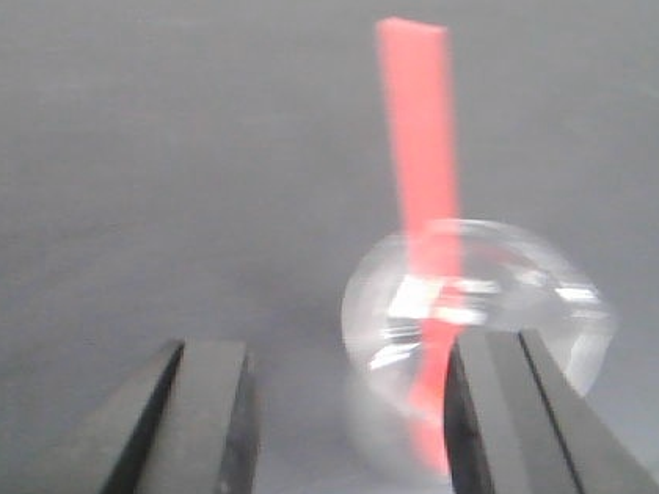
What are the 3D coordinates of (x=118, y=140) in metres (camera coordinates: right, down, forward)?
(-0.083, -0.042, 0.306)

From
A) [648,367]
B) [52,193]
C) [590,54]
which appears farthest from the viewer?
[590,54]

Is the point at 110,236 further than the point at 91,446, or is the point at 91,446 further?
the point at 110,236

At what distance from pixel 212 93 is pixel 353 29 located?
0.071 metres

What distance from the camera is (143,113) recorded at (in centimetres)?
31.3

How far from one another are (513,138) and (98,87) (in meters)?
0.172

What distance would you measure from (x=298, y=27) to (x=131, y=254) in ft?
0.422

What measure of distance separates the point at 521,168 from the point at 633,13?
110mm

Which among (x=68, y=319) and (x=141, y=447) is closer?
(x=141, y=447)

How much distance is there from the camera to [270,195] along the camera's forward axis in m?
0.295

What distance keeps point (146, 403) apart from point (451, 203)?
0.220 meters

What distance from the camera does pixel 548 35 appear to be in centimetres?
34.1

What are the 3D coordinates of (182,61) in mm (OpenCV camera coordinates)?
(-62, -79, 327)

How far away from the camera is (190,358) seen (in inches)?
4.12

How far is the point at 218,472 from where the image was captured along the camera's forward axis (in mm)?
85

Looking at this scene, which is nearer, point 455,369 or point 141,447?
point 141,447

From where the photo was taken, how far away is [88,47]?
1.079 ft

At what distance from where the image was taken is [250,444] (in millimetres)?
105

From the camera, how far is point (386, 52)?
0.332 metres

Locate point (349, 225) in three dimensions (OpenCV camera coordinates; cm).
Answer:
(0.7, -0.8, 29.0)

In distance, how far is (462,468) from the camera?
0.327 feet

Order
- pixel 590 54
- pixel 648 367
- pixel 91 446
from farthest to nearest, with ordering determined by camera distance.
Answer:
pixel 590 54 → pixel 648 367 → pixel 91 446

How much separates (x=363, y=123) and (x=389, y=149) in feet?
0.056
